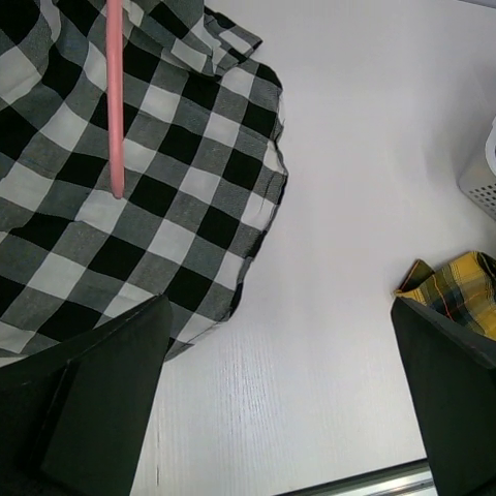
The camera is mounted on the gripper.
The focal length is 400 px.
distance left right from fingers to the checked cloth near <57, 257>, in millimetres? left 224 mm
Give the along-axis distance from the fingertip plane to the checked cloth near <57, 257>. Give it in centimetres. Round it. 16 cm
